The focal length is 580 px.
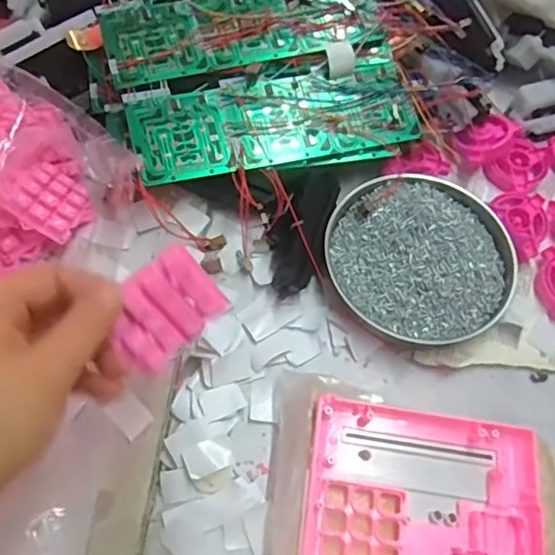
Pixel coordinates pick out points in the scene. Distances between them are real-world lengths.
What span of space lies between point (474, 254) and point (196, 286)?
23.4cm

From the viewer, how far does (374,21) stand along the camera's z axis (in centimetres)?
46.1

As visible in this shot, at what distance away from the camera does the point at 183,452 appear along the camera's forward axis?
0.374 metres

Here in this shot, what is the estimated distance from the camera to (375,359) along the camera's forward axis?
0.415 m

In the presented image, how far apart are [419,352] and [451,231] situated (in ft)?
0.313

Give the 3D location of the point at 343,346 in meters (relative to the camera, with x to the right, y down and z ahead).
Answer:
(0.047, 0.049, 0.417)

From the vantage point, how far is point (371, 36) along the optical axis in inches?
18.01

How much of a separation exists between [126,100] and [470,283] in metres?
0.282

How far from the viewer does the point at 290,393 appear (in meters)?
0.386

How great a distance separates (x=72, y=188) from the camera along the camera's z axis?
42.9 cm

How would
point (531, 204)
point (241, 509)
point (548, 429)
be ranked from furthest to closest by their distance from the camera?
point (531, 204), point (548, 429), point (241, 509)

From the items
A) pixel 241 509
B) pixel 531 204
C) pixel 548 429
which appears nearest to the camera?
pixel 241 509

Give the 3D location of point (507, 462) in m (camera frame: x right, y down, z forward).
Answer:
(0.138, 0.111, 0.358)

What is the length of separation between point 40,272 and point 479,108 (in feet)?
1.185

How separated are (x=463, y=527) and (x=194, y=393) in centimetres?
18.4

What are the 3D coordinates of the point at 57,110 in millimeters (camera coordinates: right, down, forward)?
(-164, -124, 423)

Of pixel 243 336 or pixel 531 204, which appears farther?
pixel 531 204

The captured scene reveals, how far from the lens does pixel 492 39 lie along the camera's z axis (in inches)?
18.33

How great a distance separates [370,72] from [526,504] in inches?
12.63

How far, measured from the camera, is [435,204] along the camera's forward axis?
0.440 m

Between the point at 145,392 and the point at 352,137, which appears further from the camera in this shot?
the point at 352,137

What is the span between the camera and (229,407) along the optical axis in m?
0.391
